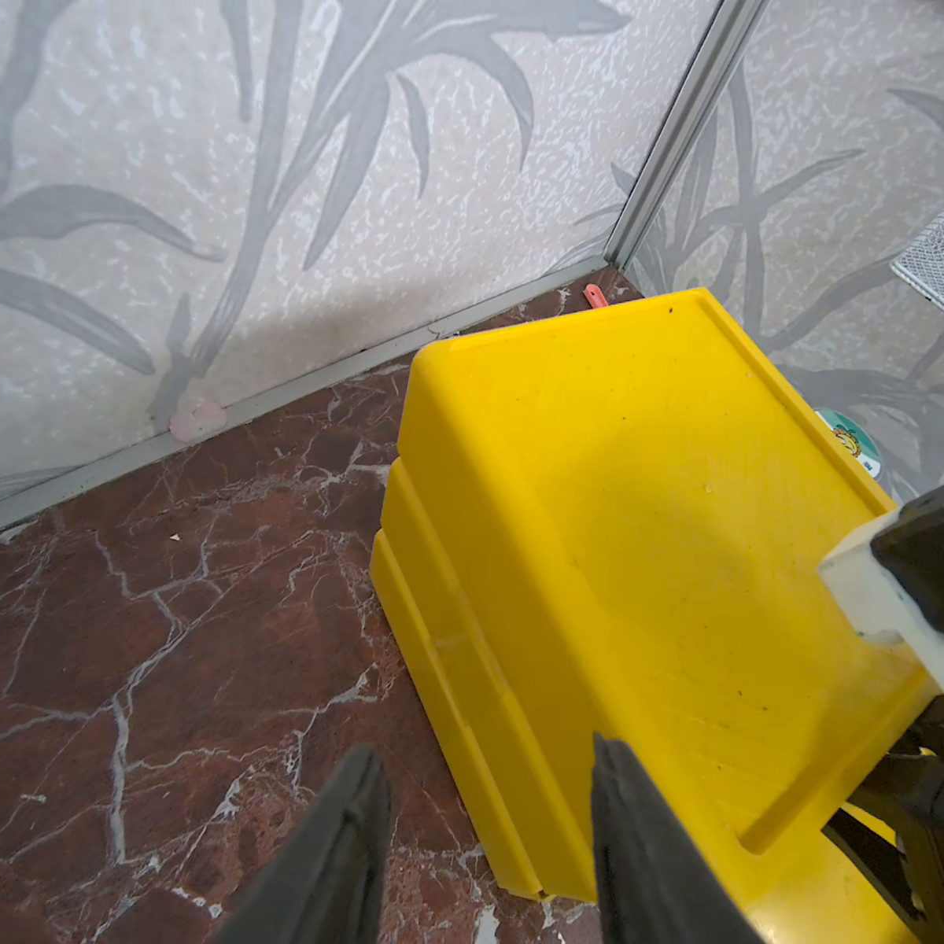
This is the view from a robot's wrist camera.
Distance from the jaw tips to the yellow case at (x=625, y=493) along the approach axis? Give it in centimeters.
Around 12.0 cm

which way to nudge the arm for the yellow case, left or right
Right

